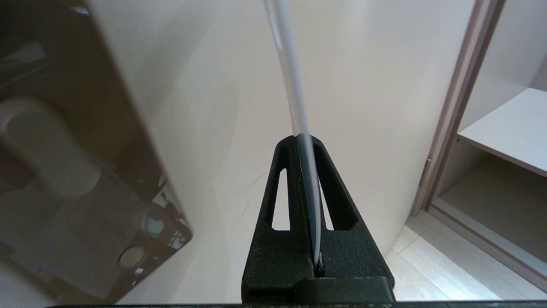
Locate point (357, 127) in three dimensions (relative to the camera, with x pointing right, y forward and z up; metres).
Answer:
(0.131, 0.437, 0.048)

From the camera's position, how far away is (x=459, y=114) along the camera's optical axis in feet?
2.660

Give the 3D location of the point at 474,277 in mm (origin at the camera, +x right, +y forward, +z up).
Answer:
(676, 934, -401)

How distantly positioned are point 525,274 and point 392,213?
0.526 metres

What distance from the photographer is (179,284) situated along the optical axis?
265 mm

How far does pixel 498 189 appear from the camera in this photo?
45.84 inches

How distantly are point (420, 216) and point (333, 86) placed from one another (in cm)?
100.1

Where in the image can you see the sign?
(289, 77)

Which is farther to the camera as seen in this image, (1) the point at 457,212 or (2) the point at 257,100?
(1) the point at 457,212

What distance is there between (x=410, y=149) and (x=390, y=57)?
36.2 cm

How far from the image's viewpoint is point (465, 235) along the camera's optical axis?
104.0 cm

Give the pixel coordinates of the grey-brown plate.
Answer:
(106, 162)

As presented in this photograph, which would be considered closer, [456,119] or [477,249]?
[456,119]

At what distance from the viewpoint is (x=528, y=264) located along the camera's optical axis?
931mm

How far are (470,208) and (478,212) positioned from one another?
0.029 m

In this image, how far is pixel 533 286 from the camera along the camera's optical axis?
0.906 metres

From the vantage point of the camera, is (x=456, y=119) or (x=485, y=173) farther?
(x=485, y=173)

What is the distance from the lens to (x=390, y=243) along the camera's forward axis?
99.1 cm

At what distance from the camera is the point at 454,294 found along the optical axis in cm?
87.7
